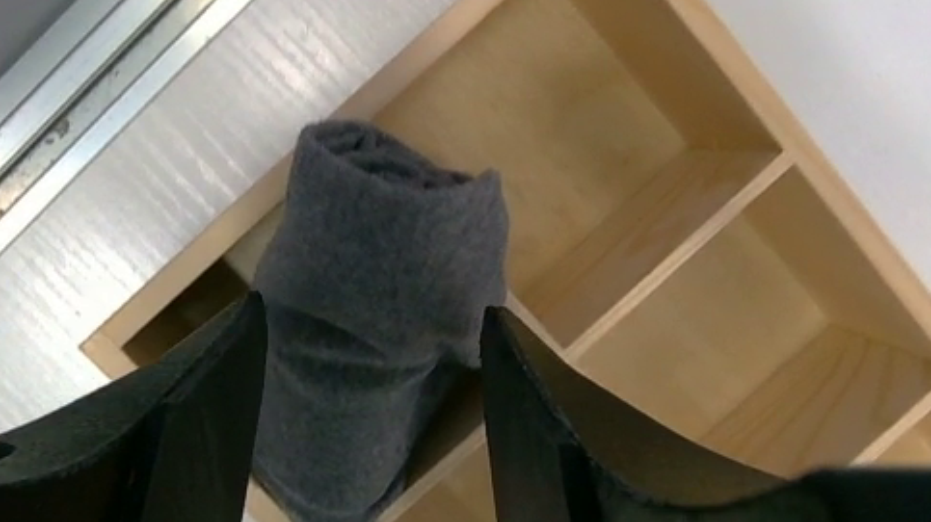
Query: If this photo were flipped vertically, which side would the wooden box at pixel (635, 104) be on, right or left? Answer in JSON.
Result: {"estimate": "right"}
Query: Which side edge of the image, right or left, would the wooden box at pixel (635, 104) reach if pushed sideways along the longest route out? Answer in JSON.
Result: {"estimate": "left"}
